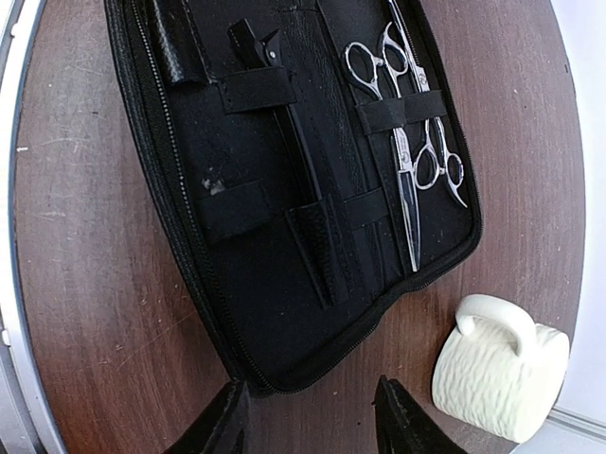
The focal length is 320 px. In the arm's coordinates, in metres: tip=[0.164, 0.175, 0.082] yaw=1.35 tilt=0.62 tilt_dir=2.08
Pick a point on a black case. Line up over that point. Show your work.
Black case: at (294, 269)
Where the gripper would land: (257, 343)
Gap right in the picture ≈ 0.022 m
Gap up in the picture ≈ 0.033 m
Picture right, in the arm's axes = (cos(yaw), sin(yaw)) = (cos(1.35), sin(1.35)) = (0.219, 0.976)
Picture up, in the arm's axes = (-sin(yaw), cos(yaw)) = (-0.976, 0.219)
Move = gap right × picture right + gap up × picture up = 0.022 × (0.219, 0.976) + 0.033 × (-0.976, 0.219) = (-0.027, 0.029) m
New position = tip + move = (0.164, 0.175) + (-0.027, 0.029) = (0.137, 0.204) m
Length of the move = √((-0.027)² + 0.029²) = 0.040 m
Lined up before moving (within 0.02 m)? 0.040 ≥ 0.02, so no
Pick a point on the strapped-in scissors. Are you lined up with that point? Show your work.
Strapped-in scissors: at (407, 175)
Where the gripper would land: (257, 343)
Gap right in the picture ≈ 0.097 m
Gap up in the picture ≈ 0.082 m
Picture right, in the arm's axes = (cos(yaw), sin(yaw)) = (cos(1.35), sin(1.35)) = (0.219, 0.976)
Picture up, in the arm's axes = (-sin(yaw), cos(yaw)) = (-0.976, 0.219)
Move = gap right × picture right + gap up × picture up = 0.097 × (0.219, 0.976) + 0.082 × (-0.976, 0.219) = (-0.059, 0.113) m
New position = tip + move = (0.164, 0.175) + (-0.059, 0.113) = (0.105, 0.288) m
Length of the move = √((-0.059)² + 0.113²) = 0.127 m
Lined up (within 0.02 m)? 0.127 ≥ 0.02, so no
